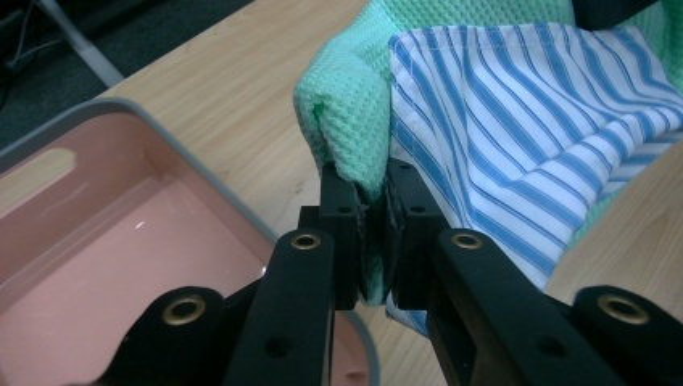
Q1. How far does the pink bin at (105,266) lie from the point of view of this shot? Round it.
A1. 27 centimeters

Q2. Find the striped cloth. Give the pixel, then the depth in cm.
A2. (522,129), 12 centimeters

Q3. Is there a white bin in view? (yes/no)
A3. No

